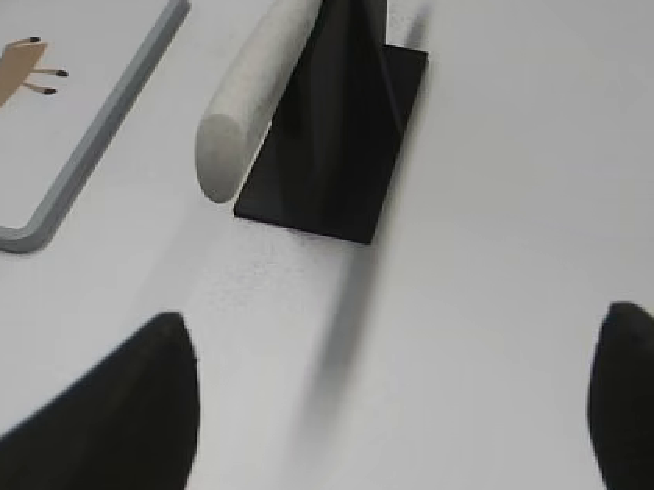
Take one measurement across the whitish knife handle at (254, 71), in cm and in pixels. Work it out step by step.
Actual span ≈ 2.0 cm
Edges: (235, 63), (285, 85)
Apparent span = √((285 - 235)² + (85 - 63)²) = 55 px
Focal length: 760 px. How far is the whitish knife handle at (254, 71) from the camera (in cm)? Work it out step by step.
Depth = focal length × actual span / apparent span = 760 × 2.0 / 55 = 27.6 cm
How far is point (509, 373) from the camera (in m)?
0.376
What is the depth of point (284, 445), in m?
0.349
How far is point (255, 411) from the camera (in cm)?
35.8
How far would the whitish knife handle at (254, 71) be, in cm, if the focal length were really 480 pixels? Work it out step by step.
Depth = focal length × actual span / apparent span = 480 × 2.0 / 55 = 17.5 cm
